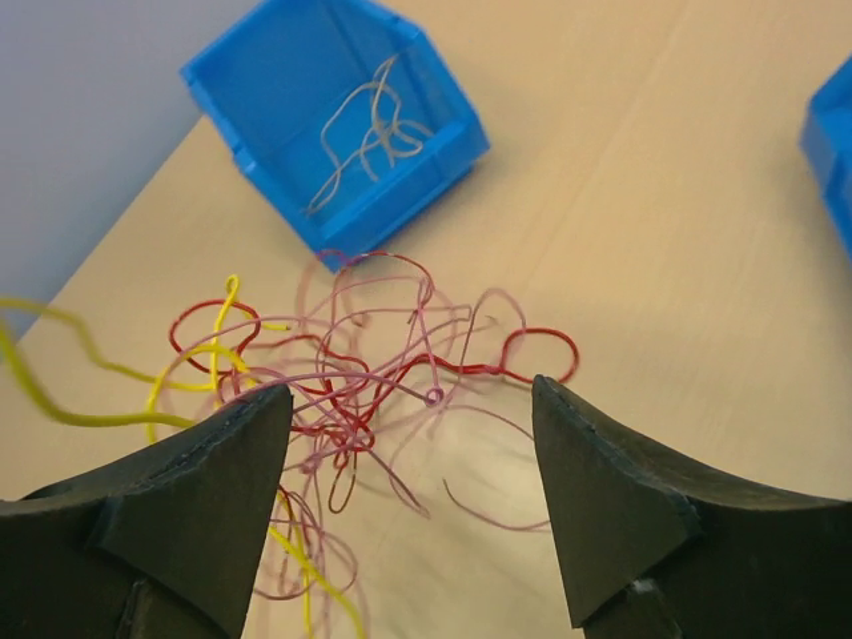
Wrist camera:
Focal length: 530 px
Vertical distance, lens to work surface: 11.6 inches
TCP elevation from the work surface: 6.6 inches
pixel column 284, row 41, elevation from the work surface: 3.1 inches
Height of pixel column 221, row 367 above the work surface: 0.0 inches
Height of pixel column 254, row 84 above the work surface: 2.7 inches
